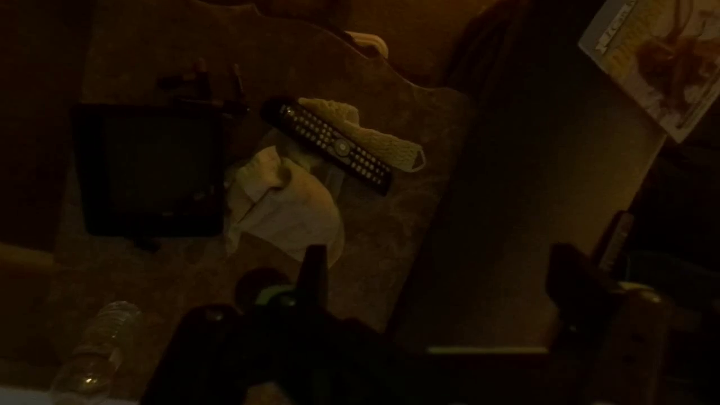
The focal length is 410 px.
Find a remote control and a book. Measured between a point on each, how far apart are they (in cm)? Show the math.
Remote control: pixel (283, 113), depth ≈ 53.6 cm
Book: pixel (651, 38), depth ≈ 50.0 cm
Offset across the image ≈ 45.8 cm
Depth offset = 53.6 − 50.0 = 3.6 cm
Straight-line distance = √(offset across the image² + depth offset²) = √(45.8² + 3.6²) = 45.9 cm
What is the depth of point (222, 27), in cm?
53.9
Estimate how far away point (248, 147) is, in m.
0.59
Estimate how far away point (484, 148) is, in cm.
61.5
